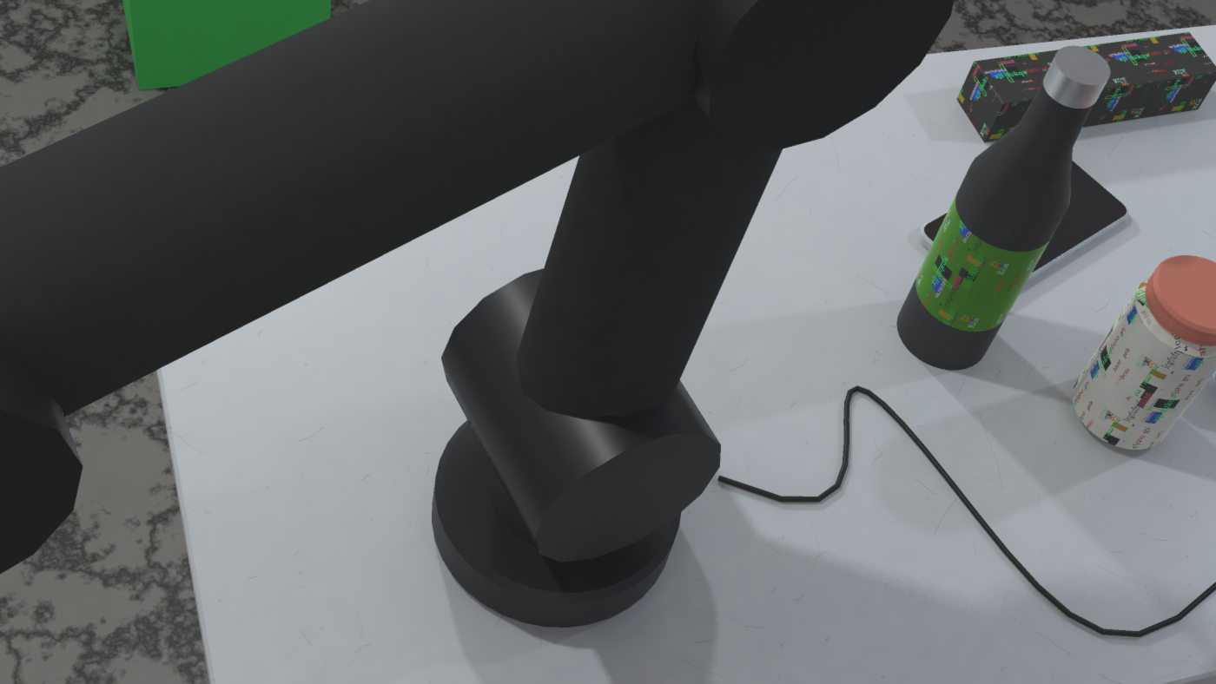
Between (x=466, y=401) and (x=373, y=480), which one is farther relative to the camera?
(x=373, y=480)

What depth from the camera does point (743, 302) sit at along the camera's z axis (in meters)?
1.000

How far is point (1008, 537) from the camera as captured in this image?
921 millimetres

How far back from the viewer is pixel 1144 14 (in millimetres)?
2800

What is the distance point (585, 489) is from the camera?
73.7 cm

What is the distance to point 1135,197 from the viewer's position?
3.661 ft

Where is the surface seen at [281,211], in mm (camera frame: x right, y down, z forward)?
(-101, -40, 488)

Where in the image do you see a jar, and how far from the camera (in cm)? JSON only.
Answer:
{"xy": [1153, 357], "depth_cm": 90.7}

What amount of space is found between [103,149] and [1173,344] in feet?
2.072

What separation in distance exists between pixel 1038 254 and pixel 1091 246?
18.4cm

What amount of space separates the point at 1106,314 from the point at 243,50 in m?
1.584

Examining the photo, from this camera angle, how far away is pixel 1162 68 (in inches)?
45.13

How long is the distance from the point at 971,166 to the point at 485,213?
0.306 m

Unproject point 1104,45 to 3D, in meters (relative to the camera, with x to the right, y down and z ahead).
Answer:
(0.362, -0.216, 1.152)

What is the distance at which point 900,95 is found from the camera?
114.3 cm

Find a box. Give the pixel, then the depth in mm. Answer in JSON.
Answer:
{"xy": [1126, 95], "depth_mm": 1138}

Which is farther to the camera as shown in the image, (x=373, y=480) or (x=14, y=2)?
(x=14, y=2)

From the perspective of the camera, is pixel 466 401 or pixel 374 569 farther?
pixel 374 569

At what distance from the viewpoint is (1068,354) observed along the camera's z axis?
39.98 inches
